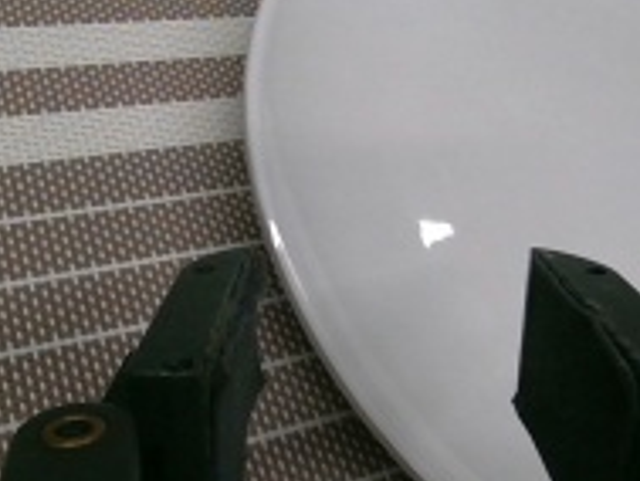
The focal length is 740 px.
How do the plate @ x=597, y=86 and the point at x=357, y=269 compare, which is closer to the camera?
the point at x=357, y=269
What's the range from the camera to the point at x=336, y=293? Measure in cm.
I'd estimate 14 cm.
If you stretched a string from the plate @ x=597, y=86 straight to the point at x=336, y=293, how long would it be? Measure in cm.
About 11 cm.
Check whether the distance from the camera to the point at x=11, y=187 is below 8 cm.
No
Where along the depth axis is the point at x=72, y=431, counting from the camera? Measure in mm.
It's roughly 72 mm from the lens.
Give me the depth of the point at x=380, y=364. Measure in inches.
I'd estimate 5 in.
